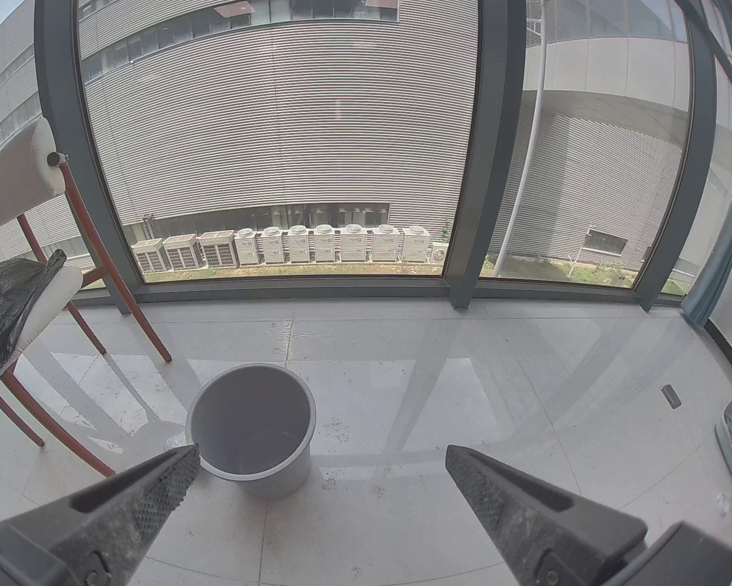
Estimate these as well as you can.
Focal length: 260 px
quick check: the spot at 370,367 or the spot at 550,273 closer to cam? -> The spot at 370,367.
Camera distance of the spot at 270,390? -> Roughly 483 mm.
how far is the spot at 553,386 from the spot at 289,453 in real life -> Roughly 830 mm.
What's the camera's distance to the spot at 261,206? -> Roughly 881 mm.
